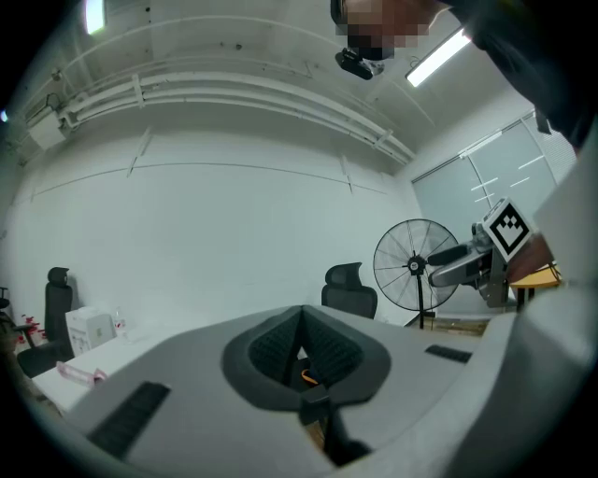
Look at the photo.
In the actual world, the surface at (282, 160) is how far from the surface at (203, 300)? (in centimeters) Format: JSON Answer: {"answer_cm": 149.4}
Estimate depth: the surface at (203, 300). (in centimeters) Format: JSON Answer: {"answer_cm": 85.2}
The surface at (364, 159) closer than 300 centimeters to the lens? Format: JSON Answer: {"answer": true}
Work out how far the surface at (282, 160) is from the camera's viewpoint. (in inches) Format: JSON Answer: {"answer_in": 55.1}
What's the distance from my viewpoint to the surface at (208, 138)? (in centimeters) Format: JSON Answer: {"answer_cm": 113.5}
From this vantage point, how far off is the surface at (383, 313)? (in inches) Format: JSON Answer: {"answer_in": 57.1}
